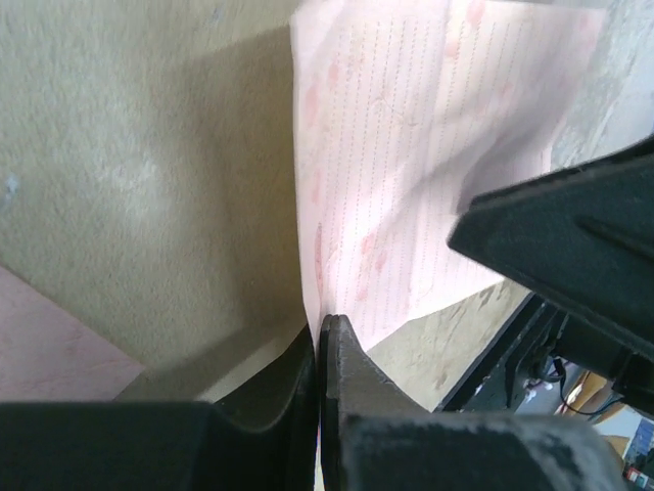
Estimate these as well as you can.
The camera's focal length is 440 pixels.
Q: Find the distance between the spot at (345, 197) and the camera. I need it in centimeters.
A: About 14.6 cm from the camera.
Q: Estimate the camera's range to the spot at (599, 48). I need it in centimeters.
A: Roughly 27.4 cm from the viewpoint.
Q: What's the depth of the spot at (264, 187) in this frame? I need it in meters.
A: It's 0.123 m away.
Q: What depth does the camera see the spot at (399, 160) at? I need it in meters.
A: Roughly 0.159 m from the viewpoint.
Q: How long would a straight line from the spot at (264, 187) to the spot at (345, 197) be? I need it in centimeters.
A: About 3.3 cm.
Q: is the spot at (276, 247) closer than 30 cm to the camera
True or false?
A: true
